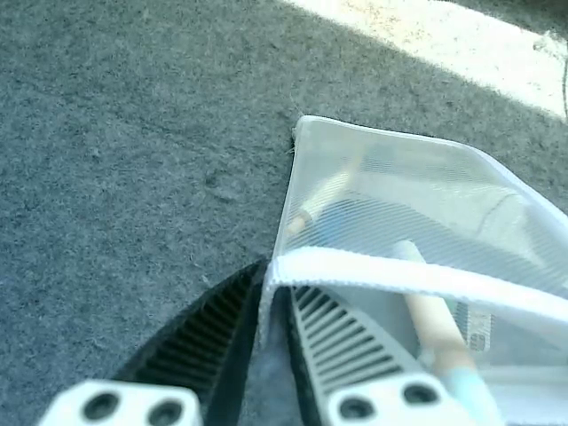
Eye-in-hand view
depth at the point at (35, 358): 26.1 centimeters.
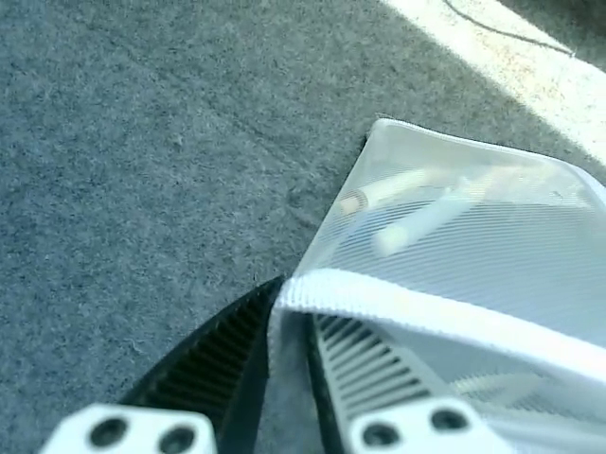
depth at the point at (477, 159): 27.3 centimeters.
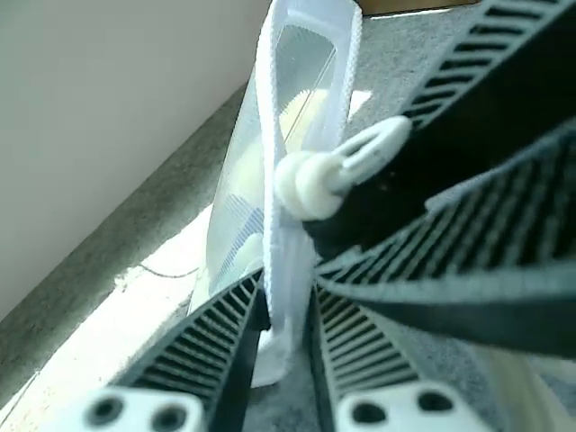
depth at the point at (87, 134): 42.5 centimeters.
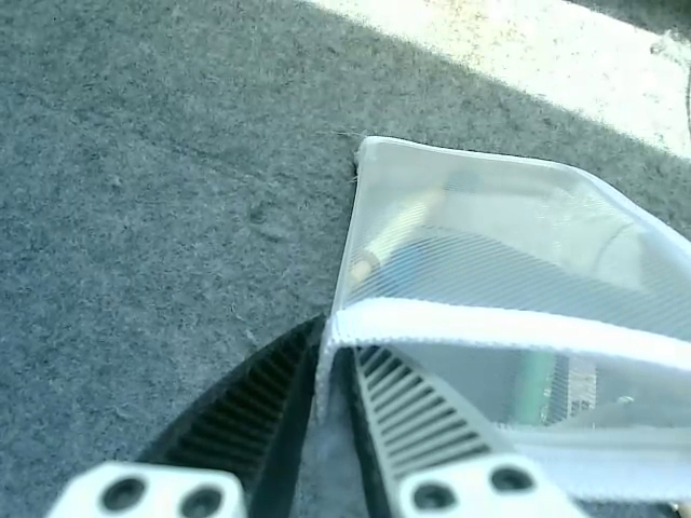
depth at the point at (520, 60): 30.2 centimeters.
